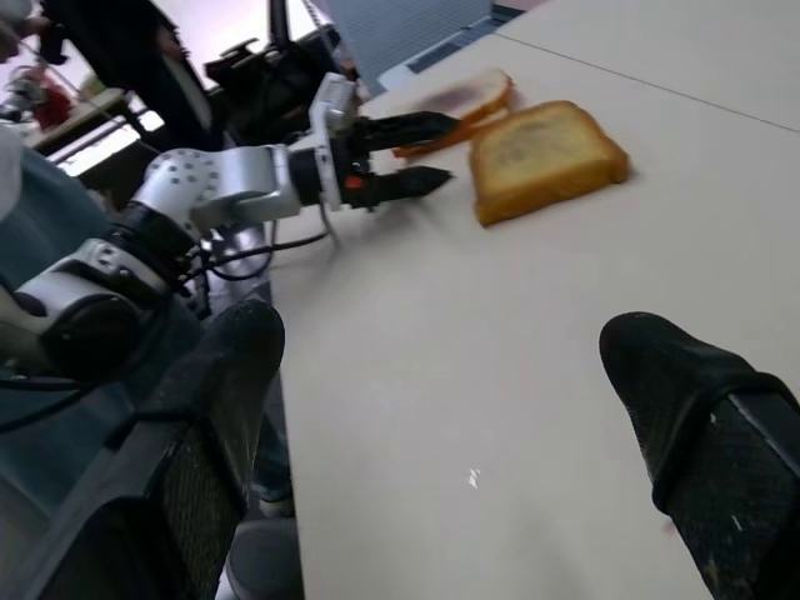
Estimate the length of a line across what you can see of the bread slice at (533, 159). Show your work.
True size: about 10.4 cm
Edges: (474, 179), (605, 135)
Size in the image = sqrt((605 - 474)^2 + (179 - 135)^2) = 138 px
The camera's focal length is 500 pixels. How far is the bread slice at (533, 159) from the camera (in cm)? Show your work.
Depth = focal length * true size / size in the image = 500 * 10.4 / 138 = 37.7 cm
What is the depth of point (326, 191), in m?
0.417
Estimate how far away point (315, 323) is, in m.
0.391
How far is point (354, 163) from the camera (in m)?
0.419
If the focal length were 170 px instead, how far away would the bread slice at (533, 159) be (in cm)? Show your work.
Depth = focal length * true size / size in the image = 170 * 10.4 / 138 = 12.8 cm
